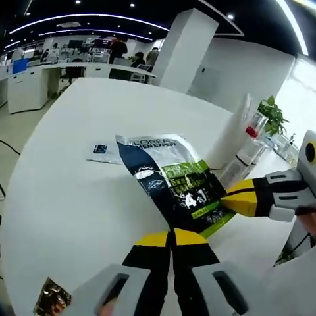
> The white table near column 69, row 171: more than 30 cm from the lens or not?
no
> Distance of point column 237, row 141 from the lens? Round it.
20 cm
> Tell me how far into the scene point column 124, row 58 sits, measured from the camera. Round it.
256 cm
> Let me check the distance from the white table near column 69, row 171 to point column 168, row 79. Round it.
271 cm
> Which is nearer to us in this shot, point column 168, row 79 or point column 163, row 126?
point column 163, row 126
